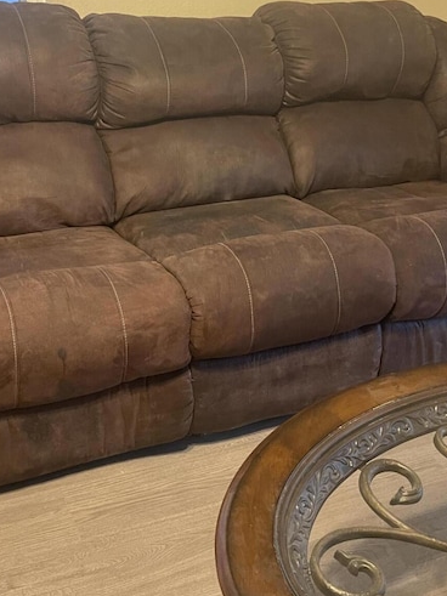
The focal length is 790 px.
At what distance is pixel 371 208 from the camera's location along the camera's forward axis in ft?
8.01

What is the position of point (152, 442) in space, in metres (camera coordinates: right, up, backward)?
(-0.18, -0.37, -2.00)

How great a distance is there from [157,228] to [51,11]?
28.9 inches

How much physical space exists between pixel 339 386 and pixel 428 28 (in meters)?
1.42

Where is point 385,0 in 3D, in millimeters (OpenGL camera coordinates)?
(611, 1125, -2986)

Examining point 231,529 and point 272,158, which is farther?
point 272,158

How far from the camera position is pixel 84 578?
1.66 meters

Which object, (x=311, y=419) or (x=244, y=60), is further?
(x=244, y=60)

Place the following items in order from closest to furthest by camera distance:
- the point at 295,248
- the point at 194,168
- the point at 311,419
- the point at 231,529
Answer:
the point at 231,529, the point at 311,419, the point at 295,248, the point at 194,168

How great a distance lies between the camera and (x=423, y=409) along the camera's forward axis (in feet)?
4.71

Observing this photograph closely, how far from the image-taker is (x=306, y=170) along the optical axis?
260 centimetres

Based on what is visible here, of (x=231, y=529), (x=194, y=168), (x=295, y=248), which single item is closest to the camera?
(x=231, y=529)

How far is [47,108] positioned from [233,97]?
1.98ft

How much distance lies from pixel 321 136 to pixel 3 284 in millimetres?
1293

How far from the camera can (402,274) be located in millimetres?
2128

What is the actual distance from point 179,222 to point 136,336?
1.98ft

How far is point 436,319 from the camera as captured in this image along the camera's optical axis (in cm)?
227

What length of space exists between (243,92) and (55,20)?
0.63 meters

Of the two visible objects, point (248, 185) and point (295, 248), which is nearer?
point (295, 248)

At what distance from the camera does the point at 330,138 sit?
2.63 m

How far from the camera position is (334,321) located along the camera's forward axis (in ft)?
6.69

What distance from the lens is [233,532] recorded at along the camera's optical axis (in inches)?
43.3

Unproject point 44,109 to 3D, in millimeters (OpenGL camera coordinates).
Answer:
(-523, 549, -2262)
